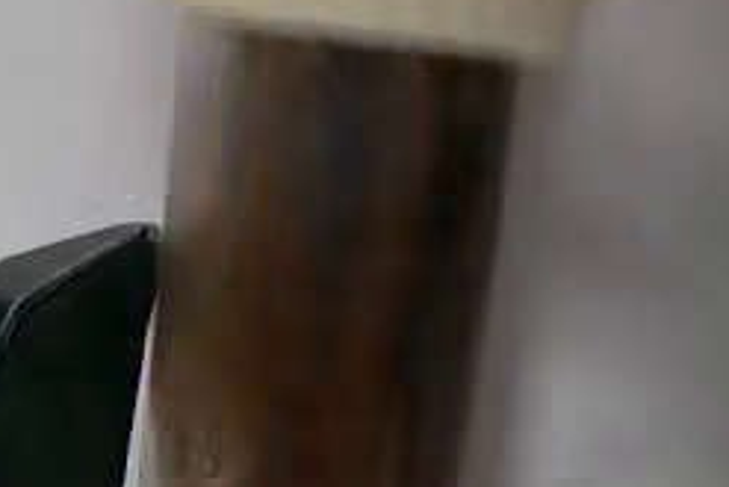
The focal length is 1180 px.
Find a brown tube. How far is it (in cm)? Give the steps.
Position in the image: (334, 190)
Opposite edges: (158, 431), (458, 460)
Size in pixels = √((458 - 158)² + (460 - 431)²) = 301 px
Actual size ≈ 2.4 cm
Distance from the camera = focal length · actual size / size in pixels = 1180 · 2.4 / 301 = 9.4 cm
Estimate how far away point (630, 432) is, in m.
0.11
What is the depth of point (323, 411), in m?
0.09
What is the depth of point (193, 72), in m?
0.09
